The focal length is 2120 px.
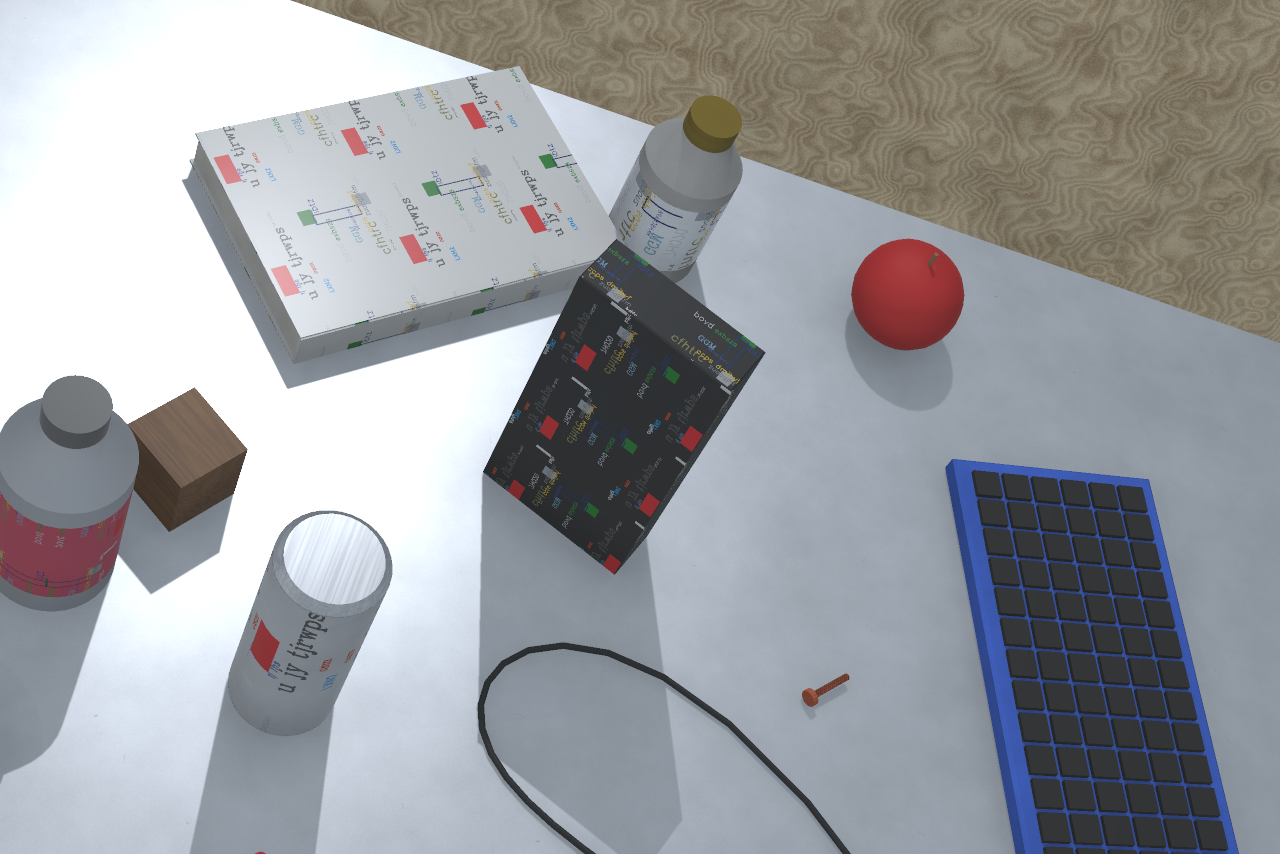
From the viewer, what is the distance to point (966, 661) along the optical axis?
117.0 centimetres

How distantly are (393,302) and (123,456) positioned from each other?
233mm

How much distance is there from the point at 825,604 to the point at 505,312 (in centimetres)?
24.3

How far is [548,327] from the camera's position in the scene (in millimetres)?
1202

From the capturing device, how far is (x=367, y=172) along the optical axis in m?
1.19

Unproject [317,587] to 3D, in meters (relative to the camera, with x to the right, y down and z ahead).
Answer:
(-0.139, 0.069, 0.916)

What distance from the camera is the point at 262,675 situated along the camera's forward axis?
3.196 ft

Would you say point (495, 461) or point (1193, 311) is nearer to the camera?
point (495, 461)

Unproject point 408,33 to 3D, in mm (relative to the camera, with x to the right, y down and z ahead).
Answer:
(-184, -312, 1682)

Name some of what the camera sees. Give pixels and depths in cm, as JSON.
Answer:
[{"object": "block", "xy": [185, 459], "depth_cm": 103.3}, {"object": "bolt", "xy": [814, 695], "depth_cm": 111.6}]

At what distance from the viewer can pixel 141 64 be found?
1.21 metres

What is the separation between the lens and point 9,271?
3.642 feet

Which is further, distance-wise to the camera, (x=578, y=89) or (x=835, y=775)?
(x=578, y=89)

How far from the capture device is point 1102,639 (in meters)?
1.19

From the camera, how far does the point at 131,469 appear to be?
958mm

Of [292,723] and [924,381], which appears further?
[924,381]

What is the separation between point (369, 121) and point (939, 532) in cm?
40.1

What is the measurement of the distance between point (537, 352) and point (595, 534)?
129 mm
